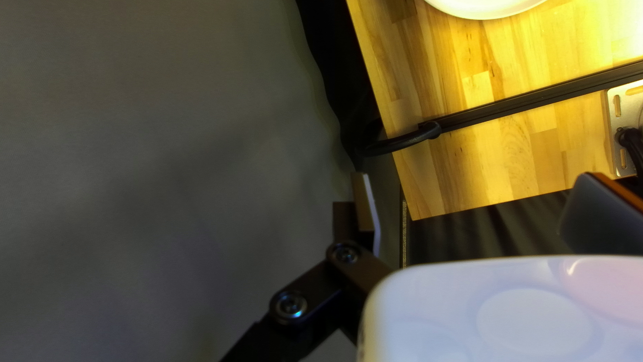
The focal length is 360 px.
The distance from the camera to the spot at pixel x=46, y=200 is 201 millimetres.
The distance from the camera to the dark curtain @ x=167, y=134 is 276 millimetres.
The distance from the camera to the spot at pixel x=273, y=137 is 387 millimetres.
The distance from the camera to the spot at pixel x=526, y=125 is 472 millimetres.
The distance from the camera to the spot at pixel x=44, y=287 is 192 millimetres.
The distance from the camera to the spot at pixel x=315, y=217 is 424 millimetres.
